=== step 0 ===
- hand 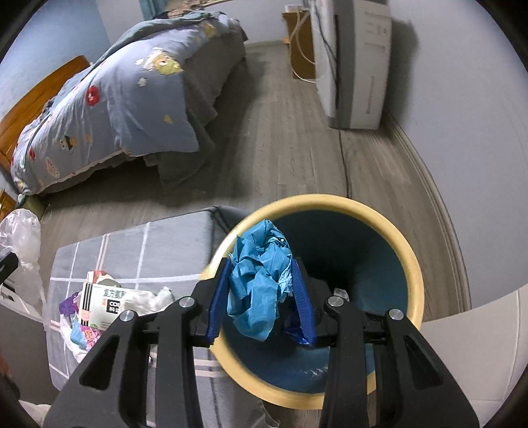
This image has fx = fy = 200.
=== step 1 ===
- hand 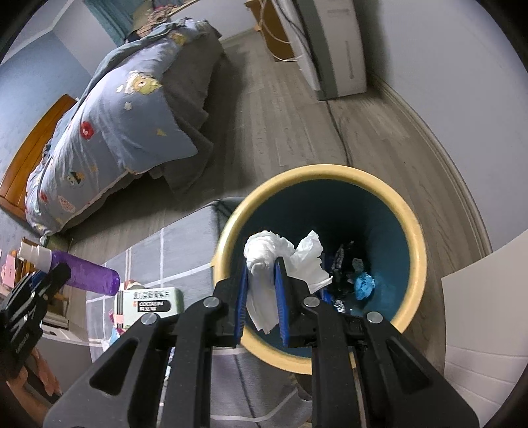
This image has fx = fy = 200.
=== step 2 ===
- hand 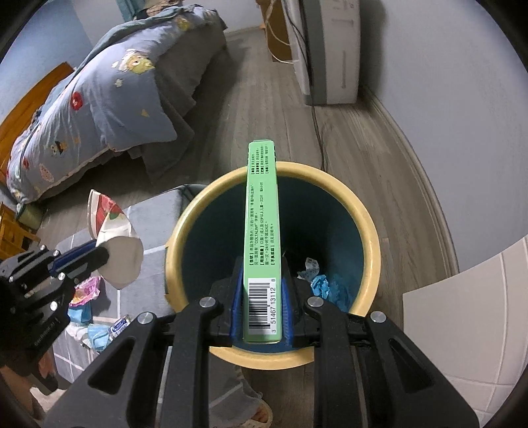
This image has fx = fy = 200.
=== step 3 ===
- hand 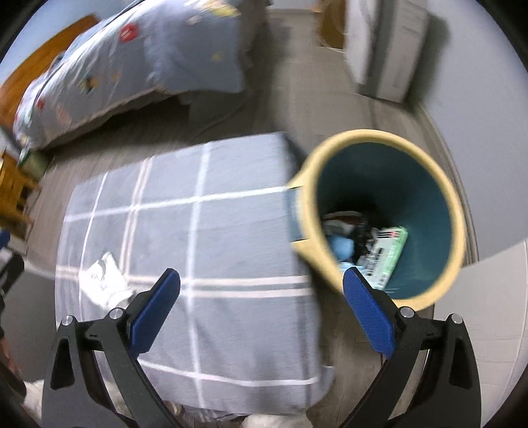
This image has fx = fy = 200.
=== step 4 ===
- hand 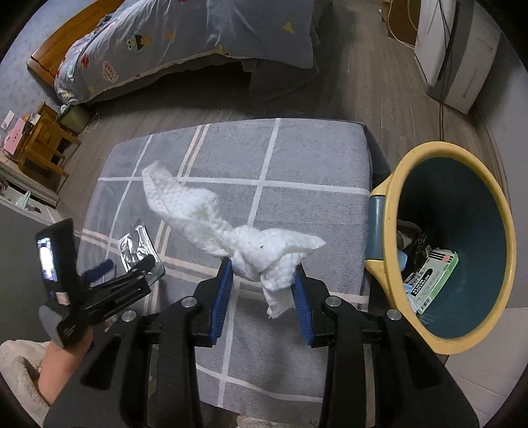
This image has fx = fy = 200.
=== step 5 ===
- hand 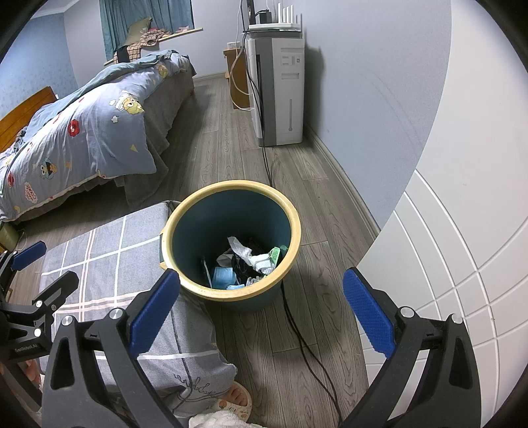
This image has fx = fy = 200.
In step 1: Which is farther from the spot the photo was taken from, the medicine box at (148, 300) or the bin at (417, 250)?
The medicine box
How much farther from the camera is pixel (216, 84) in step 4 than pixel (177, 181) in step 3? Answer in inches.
15.9 inches
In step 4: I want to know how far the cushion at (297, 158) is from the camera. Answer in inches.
9.7 inches
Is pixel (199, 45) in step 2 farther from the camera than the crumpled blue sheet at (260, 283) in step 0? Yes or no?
Yes
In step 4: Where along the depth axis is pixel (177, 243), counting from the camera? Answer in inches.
9.8 inches
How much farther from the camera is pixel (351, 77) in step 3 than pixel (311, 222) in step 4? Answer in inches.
21.3 inches
